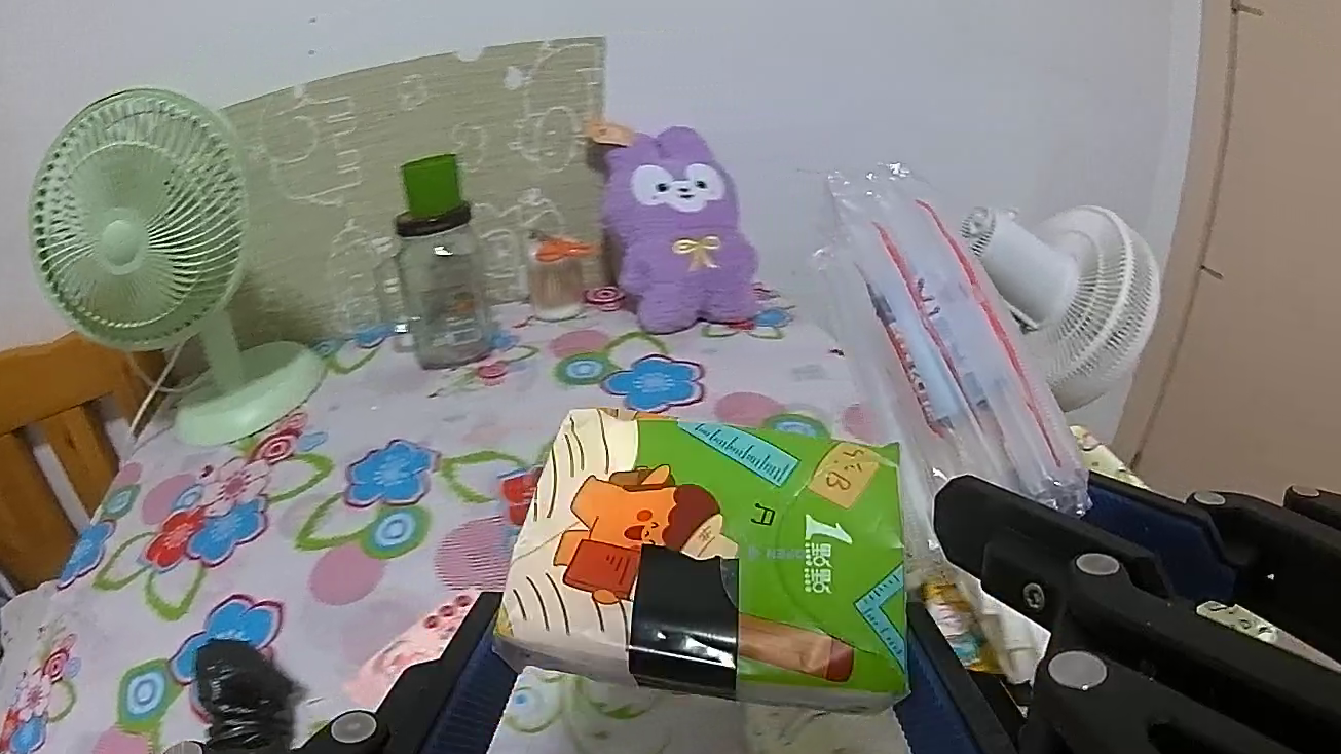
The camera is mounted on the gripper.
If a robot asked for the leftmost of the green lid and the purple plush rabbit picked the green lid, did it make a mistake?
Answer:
no
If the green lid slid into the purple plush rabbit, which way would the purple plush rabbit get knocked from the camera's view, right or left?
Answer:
right
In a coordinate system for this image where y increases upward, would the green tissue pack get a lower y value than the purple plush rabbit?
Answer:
yes
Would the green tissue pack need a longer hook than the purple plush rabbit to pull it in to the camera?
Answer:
no
